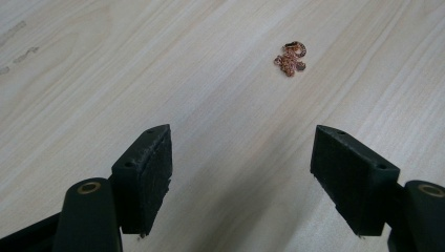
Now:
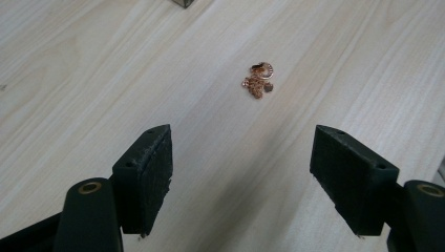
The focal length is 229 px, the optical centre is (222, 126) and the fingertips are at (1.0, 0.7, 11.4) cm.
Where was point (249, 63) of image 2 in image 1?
[282, 42]
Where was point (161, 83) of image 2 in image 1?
[191, 55]
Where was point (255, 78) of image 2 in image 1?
[288, 56]
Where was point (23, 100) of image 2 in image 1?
[54, 62]
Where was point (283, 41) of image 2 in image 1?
[317, 23]
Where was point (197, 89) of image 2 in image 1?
[228, 64]
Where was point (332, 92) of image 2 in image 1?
[365, 76]
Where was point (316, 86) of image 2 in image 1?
[349, 69]
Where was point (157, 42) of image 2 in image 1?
[191, 16]
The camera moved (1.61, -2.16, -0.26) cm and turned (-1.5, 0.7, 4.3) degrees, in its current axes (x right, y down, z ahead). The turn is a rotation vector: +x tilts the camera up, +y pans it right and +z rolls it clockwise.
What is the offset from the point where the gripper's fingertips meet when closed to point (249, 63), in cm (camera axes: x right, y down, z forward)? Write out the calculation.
Same point in image 1: (282, 42)
Lens distortion: small
With the camera's turn undone = (282, 42) rotated by (1.5, -0.7, -4.3) degrees = (273, 31)
Parallax in y = 31 - 63 = -32 px
Pixels from centre = 31 - 126 = -95 px
Depth = (focal length × move down - pixels from centre × move ahead) / parallax = (229 × (-2.16) - (-95) × (-0.26)) / (-32) = (-494.64 - 24.7) / (-32) = -519.34 / (-32) = 16.2 cm
Right of the camera = (x - centre x) × depth / focal length = (249 - 222) × 16.2 / 229 = 1.9 cm
Down from the camera = (y - centre y) × depth / focal length = (63 - 126) × 16.2 / 229 = -4.5 cm
Offset = (right, down, depth) - fingertips = (1.9, -4.5, 16.2) - (1.0, 0.7, 11.4) = (0.9, -5.2, 4.8) cm
Would the fingertips close on that exact spot? no
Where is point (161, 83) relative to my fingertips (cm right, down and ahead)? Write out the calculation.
Same point in image 1: (191, 55)
Lens distortion: small
With the camera's turn undone = (191, 55) rotated by (1.5, -0.7, -4.3) degrees = (182, 51)
Parallax in y = 51 - 83 = -32 px
Pixels from centre = 51 - 126 = -75 px
Depth = (focal length × move down - pixels from centre × move ahead) / parallax = (229 × (-2.16) - (-75) × (-0.26)) / (-32) = (-494.64 - 19.5) / (-32) = -514.14 / (-32) = 16.1 cm
Right of the camera = (x - centre x) × depth / focal length = (161 - 222) × 16.1 / 229 = -4.3 cm
Down from the camera = (y - centre y) × depth / focal length = (83 - 126) × 16.1 / 229 = -3.0 cm
Offset = (right, down, depth) - fingertips = (-4.3, -3.0, 16.1) - (1.0, 0.7, 11.4) = (-5.3, -3.7, 4.7) cm
Would the fingertips close on that exact spot? no
